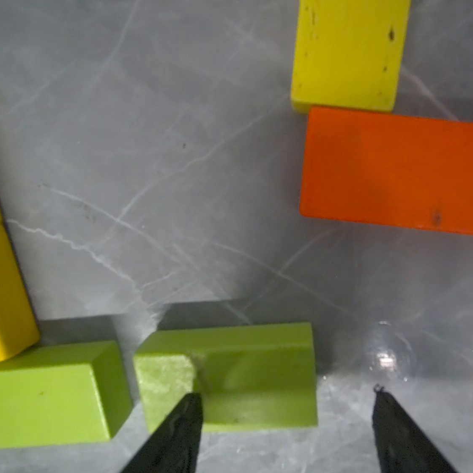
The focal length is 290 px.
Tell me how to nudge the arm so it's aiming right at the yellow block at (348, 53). Right by 1.9 cm, then up by 9.8 cm
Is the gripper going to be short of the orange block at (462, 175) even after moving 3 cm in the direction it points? No
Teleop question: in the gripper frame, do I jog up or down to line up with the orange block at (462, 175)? Up
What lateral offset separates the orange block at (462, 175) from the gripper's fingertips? Right by 5.3 cm
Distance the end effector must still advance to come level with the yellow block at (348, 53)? 3.1 cm
